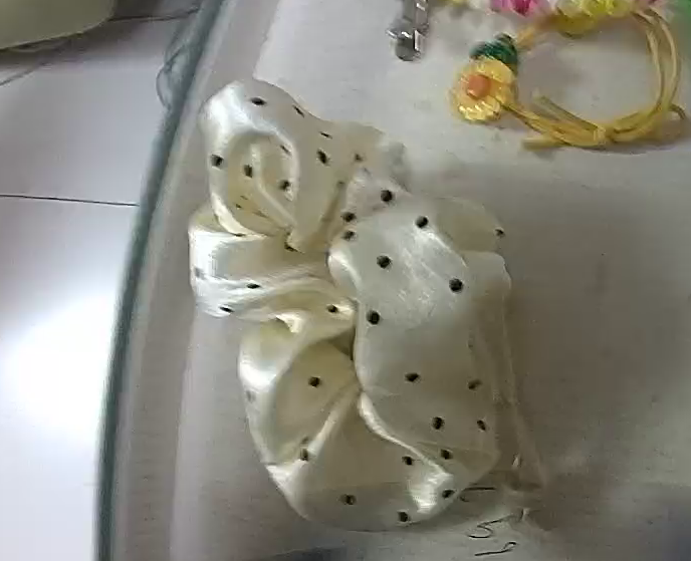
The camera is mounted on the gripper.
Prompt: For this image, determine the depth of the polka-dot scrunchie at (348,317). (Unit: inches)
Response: 5.2 in

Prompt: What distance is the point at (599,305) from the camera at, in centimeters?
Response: 14.2 cm

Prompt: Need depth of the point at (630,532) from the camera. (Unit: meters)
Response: 0.127 m

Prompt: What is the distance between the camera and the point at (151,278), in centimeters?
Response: 15.5 cm

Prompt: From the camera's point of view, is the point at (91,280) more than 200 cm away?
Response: No

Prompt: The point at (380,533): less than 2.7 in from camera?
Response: No

